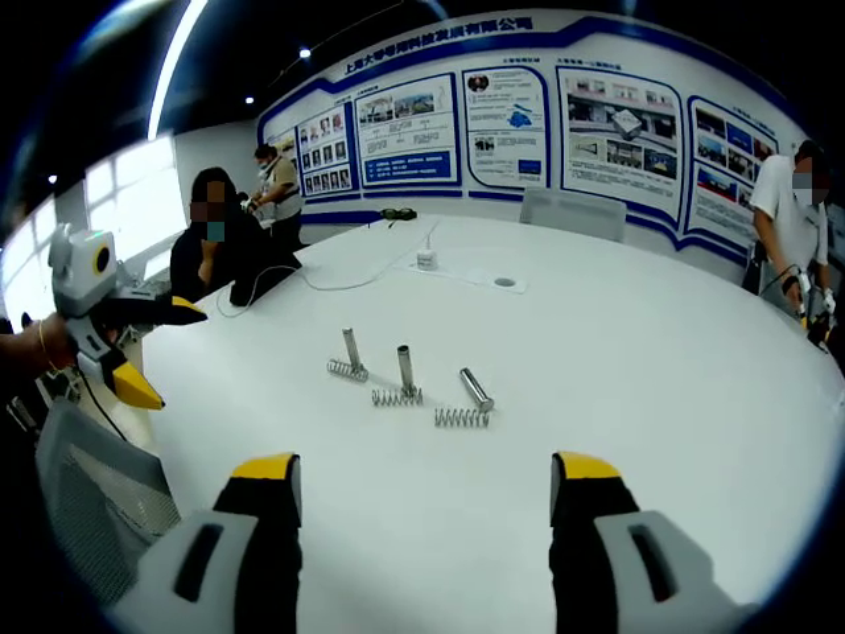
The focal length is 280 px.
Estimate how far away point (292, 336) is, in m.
0.399
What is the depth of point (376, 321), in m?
0.420
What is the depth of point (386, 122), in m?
2.152
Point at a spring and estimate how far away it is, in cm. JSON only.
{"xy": [444, 416], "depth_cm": 25.7}
